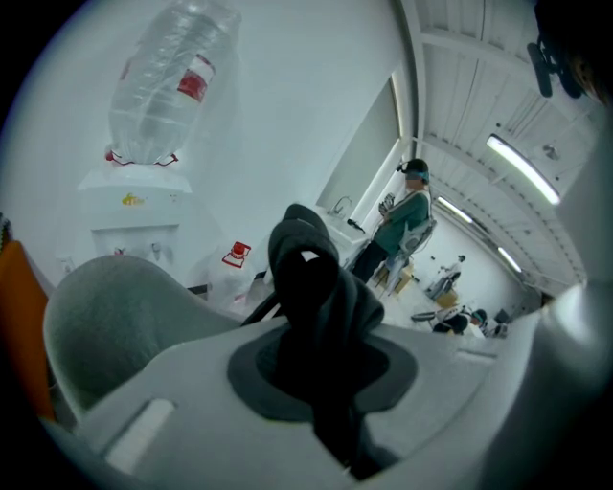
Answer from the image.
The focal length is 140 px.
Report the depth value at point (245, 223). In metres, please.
0.826
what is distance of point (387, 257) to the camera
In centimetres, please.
131.9
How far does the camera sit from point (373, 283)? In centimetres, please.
255.6
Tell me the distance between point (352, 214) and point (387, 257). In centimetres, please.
148.3
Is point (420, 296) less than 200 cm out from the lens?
nope
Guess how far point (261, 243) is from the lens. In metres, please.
1.044
